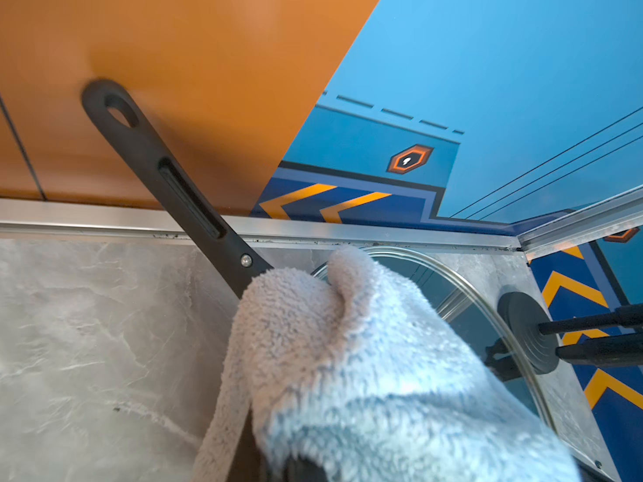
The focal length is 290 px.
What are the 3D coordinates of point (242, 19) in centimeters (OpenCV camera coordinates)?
(-4.3, -11.3, 15.5)

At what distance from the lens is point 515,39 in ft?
0.718

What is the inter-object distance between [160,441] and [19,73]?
0.250 m

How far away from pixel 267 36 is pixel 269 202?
0.181 metres

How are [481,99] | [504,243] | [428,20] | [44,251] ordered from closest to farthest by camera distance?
[428,20] → [44,251] → [481,99] → [504,243]

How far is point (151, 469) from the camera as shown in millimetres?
202

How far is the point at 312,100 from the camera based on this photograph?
219 millimetres

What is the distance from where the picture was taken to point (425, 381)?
8.4 cm

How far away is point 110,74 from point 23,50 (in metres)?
0.041

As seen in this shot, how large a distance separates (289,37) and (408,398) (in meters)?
0.180

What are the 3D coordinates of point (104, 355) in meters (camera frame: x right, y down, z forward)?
(-0.172, 0.085, 0.209)

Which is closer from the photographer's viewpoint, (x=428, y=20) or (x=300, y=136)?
(x=428, y=20)

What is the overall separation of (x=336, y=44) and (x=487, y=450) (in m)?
0.195

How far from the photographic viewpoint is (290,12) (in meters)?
0.159

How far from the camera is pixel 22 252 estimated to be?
201mm

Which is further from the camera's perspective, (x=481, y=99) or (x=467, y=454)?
(x=481, y=99)

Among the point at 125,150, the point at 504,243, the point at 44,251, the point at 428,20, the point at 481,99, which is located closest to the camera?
the point at 125,150

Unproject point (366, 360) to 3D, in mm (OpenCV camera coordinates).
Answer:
(11, 29, 78)

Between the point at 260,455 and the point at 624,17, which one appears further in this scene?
the point at 624,17

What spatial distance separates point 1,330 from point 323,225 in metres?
0.324

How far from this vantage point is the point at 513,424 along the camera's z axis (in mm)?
86

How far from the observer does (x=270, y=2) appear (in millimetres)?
152

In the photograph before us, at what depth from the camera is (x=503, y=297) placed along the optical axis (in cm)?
50.9
